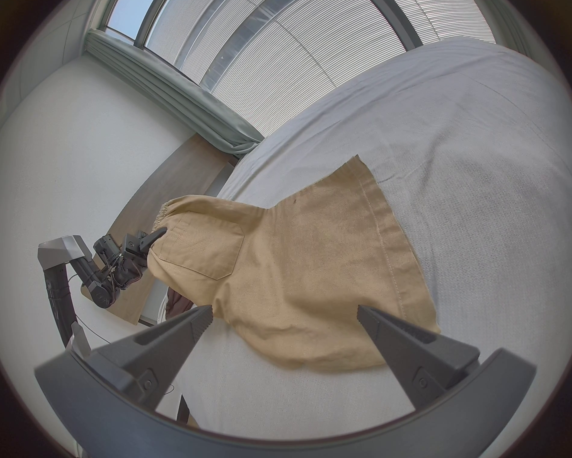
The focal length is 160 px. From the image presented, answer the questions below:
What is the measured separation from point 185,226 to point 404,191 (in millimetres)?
358

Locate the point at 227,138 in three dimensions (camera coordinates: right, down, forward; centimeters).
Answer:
(-48.8, -74.7, 114.2)

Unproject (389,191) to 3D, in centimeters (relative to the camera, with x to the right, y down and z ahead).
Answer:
(12.4, -4.4, 16.5)

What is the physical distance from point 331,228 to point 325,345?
0.135 metres

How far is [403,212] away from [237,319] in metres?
0.243

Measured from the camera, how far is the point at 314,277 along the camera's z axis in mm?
174

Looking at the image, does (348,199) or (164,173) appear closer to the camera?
(348,199)

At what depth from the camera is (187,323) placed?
6.2 cm

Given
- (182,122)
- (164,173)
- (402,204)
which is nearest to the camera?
(402,204)

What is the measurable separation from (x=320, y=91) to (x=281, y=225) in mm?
1168

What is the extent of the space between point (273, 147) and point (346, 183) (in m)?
0.640

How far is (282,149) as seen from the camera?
22.33 inches

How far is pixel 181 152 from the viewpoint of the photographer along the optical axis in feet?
3.268

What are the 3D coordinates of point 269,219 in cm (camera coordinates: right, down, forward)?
(-3.2, -1.9, 30.1)

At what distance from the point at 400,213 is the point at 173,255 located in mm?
342

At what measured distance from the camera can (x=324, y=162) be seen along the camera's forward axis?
30.8 cm

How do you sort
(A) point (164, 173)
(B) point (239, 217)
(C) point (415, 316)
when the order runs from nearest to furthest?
(C) point (415, 316) → (B) point (239, 217) → (A) point (164, 173)

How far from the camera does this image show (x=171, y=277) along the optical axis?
0.220 metres

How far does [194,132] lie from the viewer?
111.7 centimetres

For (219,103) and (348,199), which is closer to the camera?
(348,199)

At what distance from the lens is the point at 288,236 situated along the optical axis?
0.809ft

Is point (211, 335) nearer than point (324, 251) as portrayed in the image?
No

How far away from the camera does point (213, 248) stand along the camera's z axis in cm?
26.8
